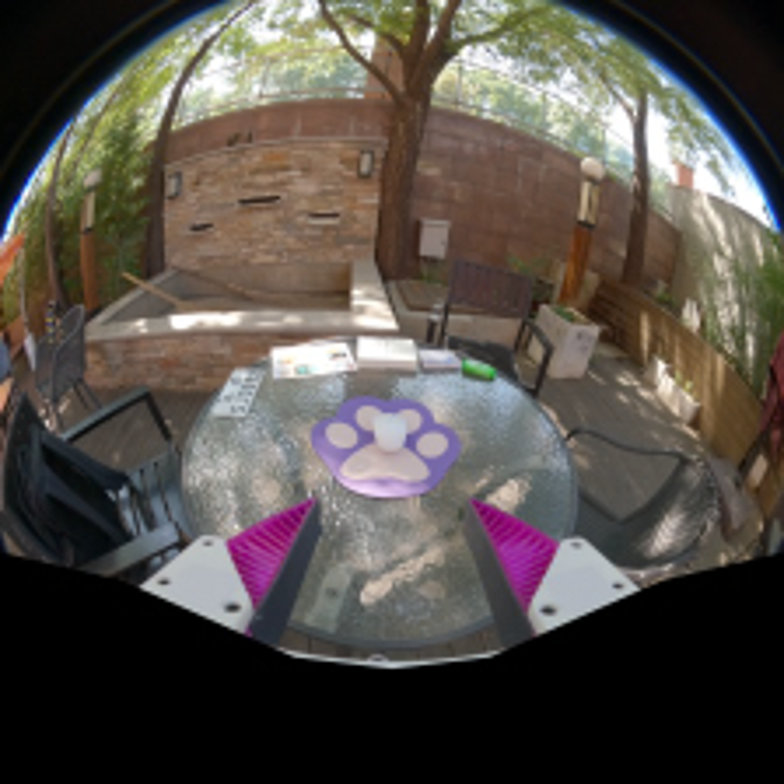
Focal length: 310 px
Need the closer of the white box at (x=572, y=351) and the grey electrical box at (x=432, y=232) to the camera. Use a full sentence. In this photo, of the white box at (x=572, y=351) and the grey electrical box at (x=432, y=232), the one closer to the camera is the white box.
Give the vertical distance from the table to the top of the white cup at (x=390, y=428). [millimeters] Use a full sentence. The top of the white cup at (x=390, y=428) is 43 millimeters above the table.
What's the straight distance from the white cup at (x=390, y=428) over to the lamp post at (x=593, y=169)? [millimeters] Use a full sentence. The lamp post at (x=593, y=169) lies at a distance from the white cup at (x=390, y=428) of about 3103 millimeters.
